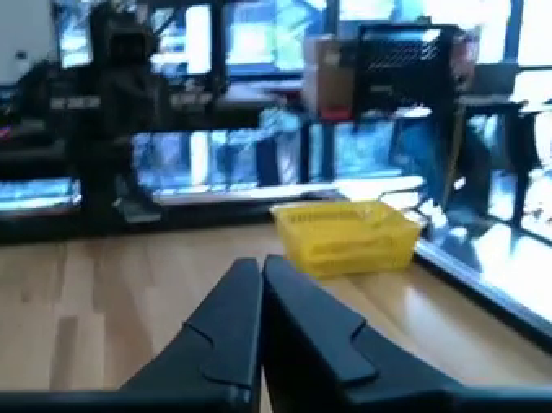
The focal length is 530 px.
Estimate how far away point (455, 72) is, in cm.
247.2
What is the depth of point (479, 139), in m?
2.644
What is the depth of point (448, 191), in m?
2.716
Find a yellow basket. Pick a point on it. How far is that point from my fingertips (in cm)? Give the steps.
Where the fingertips would meet: at (266, 278), depth ~ 10.9 cm
Yellow basket: at (344, 238), depth ~ 58.5 cm
Ahead = object depth - fingertip depth = 58.5 - 10.9 = 47.6 cm
Right of the fingertips ~ 13.2 cm
Down from the fingertips ~ 3.6 cm
Straight-line distance = sqrt(ahead**2 + right**2 + down**2) = sqrt(47.6**2 + 13.2**2 + 3.6**2) = 49.5 cm
